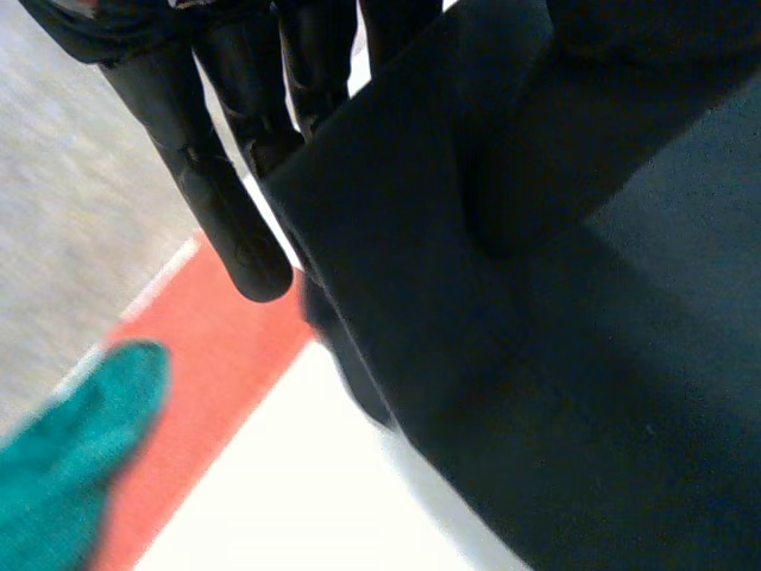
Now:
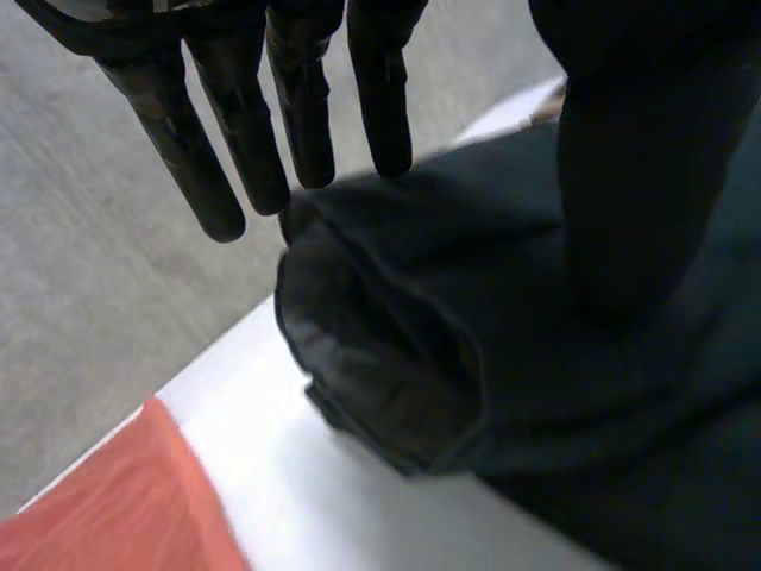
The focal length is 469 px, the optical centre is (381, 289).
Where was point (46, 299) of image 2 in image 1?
[98, 158]
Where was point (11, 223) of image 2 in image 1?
[53, 90]
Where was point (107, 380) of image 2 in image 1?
[159, 224]
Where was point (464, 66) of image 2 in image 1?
out of view
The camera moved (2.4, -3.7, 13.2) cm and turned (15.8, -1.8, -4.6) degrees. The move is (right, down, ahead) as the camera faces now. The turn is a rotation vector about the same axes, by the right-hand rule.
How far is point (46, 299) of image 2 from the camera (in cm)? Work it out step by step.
Match in image 1: (98, 158)
Lens distortion: small
Without the rotation = (98, 158) rotated by (-15.8, 1.8, 4.6) degrees = (135, 271)
Disparity in x = 135 − 46 = 89 px
Pixels from centre = 135 − 381 = -246 px
Depth = (focal length × move right − pixels from centre × move ahead) / disparity = (469 × 2.4 − (-246) × 13.2) / 89 = (1125.6 − (-3247.2)) / 89 = 4372.8 / 89 = 49.1 cm
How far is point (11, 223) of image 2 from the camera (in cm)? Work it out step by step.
Match in image 1: (53, 90)
Lens distortion: small
Without the rotation = (53, 90) rotated by (-15.8, 1.8, 4.6) degrees = (109, 210)
Disparity in x = 109 − 11 = 98 px
Pixels from centre = 109 − 381 = -272 px
Depth = (focal length × move right − pixels from centre × move ahead) / disparity = (469 × 2.4 − (-272) × 13.2) / 98 = (1125.6 − (-3590.4)) / 98 = 4716 / 98 = 48.1 cm
